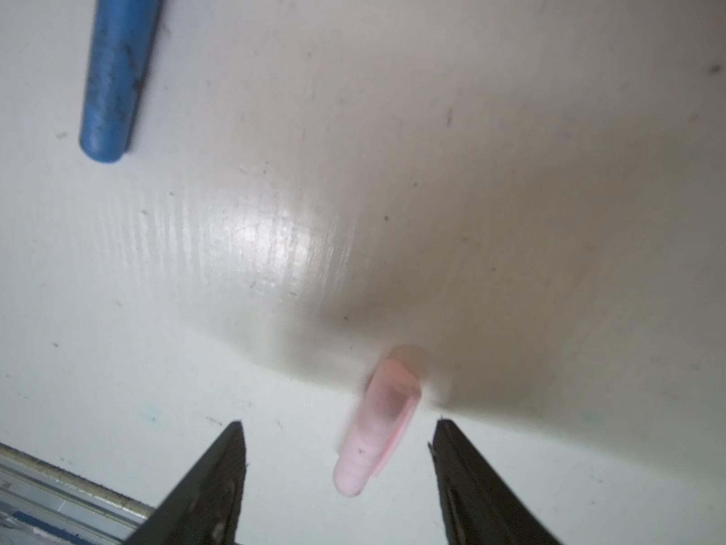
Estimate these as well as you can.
Find the true width of the pink pen cap @ (375, 425).
Options: 3.6 cm | 1.7 cm
=> 1.7 cm
What depth would a depth sensor at the camera report for the pink pen cap @ (375, 425)?
Options: 2.2 cm | 4.8 cm | 1.0 cm | 10.3 cm
=> 10.3 cm
